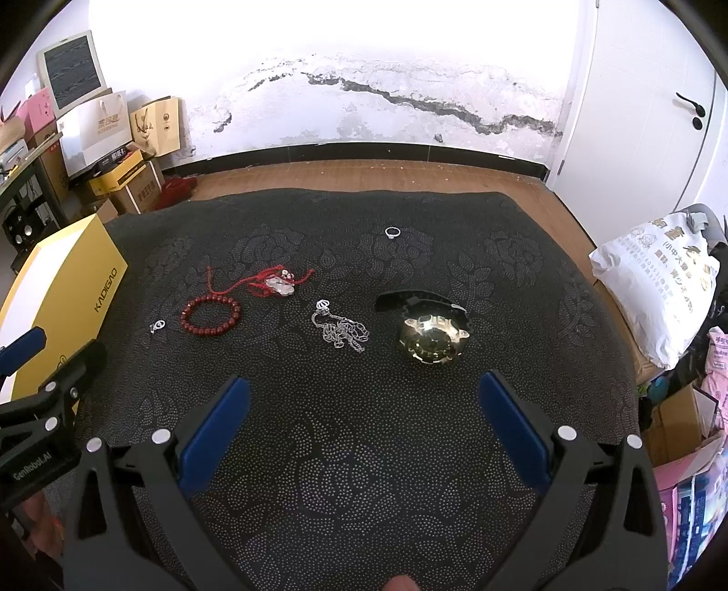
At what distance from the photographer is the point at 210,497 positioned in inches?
6.19

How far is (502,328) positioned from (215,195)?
4.899ft

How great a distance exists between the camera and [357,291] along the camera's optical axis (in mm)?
291

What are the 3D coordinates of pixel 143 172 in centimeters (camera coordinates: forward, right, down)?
(102.7, -119.3, -67.1)

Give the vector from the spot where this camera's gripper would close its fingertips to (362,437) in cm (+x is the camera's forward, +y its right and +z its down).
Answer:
(7.2, -0.3, 7.3)

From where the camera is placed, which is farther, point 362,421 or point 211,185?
point 211,185

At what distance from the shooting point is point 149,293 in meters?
0.29

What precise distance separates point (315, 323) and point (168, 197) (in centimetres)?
150.7

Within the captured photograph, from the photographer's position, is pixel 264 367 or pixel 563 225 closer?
pixel 264 367

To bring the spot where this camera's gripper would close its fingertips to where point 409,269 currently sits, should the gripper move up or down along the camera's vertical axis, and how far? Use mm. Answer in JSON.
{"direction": "up", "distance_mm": 68}

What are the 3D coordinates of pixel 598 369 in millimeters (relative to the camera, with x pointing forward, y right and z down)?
(226, 263, 81)

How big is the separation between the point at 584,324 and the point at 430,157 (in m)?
1.45

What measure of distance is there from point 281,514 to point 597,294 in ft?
1.48

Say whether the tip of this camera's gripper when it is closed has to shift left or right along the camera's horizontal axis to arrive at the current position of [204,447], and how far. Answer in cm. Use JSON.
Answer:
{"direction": "left", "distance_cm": 5.2}

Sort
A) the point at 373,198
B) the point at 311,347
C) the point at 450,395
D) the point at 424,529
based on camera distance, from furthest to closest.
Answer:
the point at 373,198, the point at 311,347, the point at 450,395, the point at 424,529

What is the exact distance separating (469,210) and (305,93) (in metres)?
1.28

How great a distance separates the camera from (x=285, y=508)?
0.16 meters

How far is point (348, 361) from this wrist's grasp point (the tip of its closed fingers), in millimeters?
116

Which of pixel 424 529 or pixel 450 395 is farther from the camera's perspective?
pixel 450 395

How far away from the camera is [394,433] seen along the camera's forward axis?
0.20 metres

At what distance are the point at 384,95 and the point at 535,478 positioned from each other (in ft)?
5.13

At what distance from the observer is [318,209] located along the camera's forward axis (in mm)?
382

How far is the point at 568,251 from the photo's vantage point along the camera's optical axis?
3.396 feet

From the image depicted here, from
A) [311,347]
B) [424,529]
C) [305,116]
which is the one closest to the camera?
[424,529]

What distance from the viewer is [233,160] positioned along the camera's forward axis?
1399 mm

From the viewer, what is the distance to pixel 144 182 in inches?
41.69

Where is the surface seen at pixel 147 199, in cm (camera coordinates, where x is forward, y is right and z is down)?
(112.0, -120.9, -54.3)
